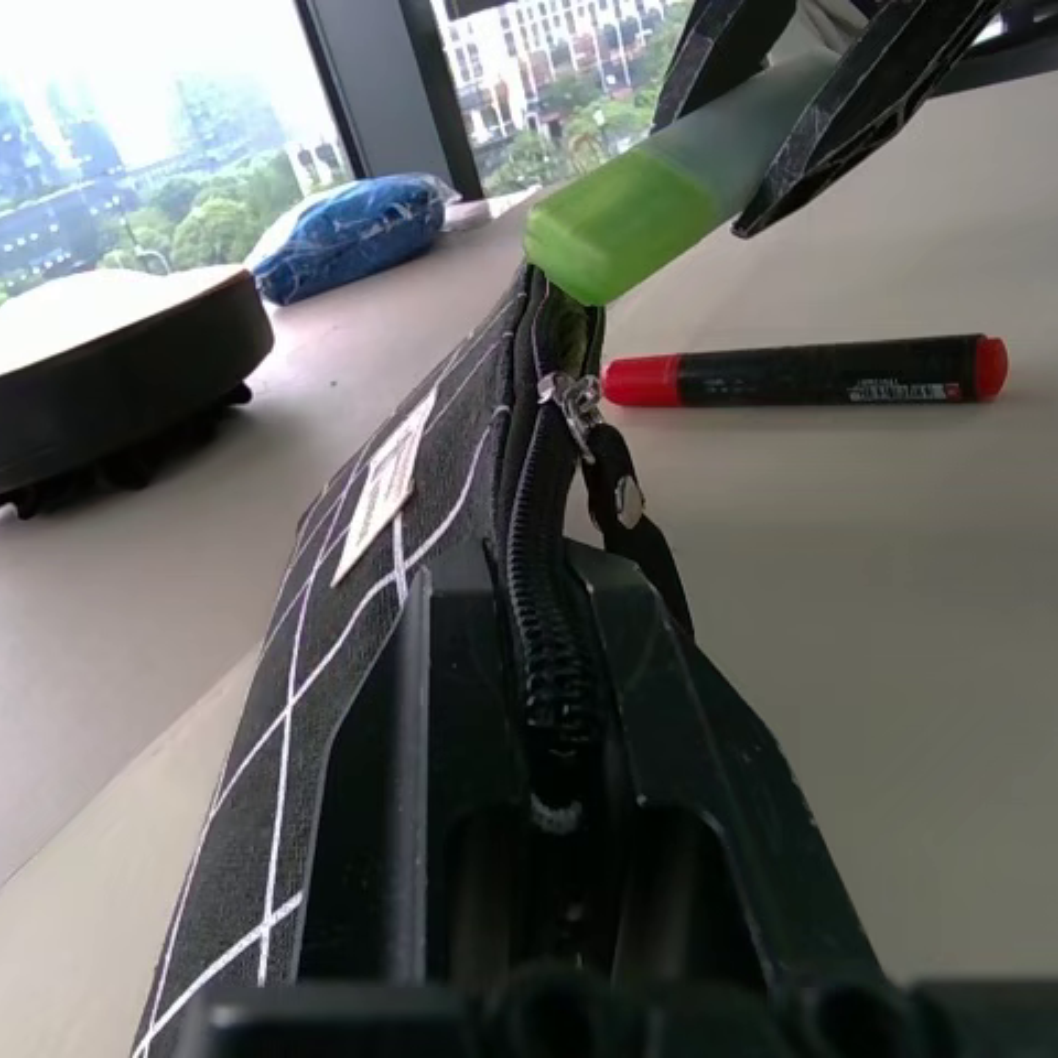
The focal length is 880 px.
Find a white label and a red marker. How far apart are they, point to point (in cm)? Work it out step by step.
White label: at (386, 490), depth ≈ 15.9 cm
Red marker: at (959, 369), depth ≈ 22.3 cm
Gap across the image ≈ 14.9 cm
Depth gap = 22.3 - 15.9 = 6.4 cm
Total distance = √(gap across the image² + depth gap²) = √(14.9² + 6.4²) = 16.2 cm
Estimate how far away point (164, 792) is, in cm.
20.6
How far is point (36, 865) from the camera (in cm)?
19.8
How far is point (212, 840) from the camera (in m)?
0.142
